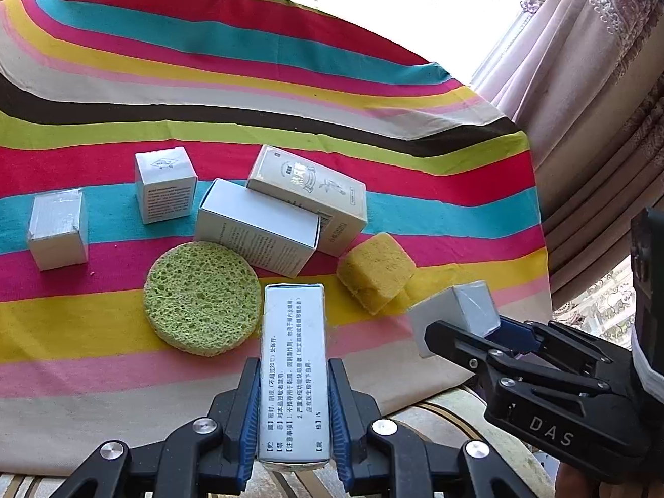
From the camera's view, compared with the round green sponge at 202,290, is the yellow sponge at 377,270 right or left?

right

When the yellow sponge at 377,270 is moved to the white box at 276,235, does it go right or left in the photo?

left

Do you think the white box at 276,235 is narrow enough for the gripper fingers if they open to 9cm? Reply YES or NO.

YES

